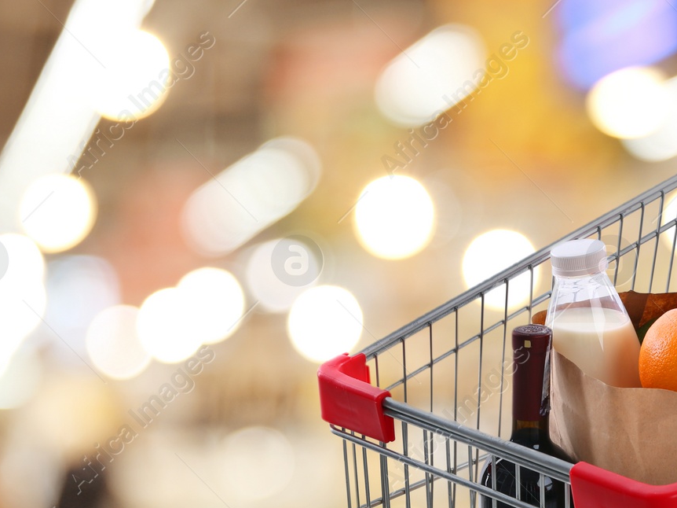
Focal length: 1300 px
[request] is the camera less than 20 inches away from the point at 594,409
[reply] no
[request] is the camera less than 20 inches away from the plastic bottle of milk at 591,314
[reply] no
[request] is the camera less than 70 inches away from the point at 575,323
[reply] yes
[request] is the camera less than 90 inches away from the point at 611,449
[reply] yes
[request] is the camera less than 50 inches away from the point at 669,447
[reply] yes
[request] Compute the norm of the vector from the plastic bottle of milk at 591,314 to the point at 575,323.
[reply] Roughly 1.4 centimeters in a straight line.
